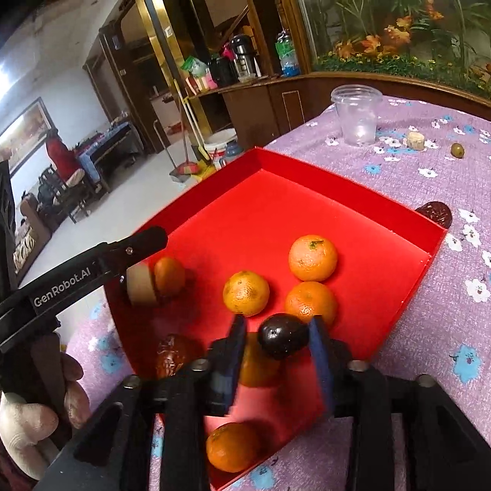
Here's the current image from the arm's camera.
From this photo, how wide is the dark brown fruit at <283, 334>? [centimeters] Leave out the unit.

2.3

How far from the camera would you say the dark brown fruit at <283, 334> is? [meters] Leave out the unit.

0.106

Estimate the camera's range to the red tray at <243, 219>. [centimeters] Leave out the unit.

23.5

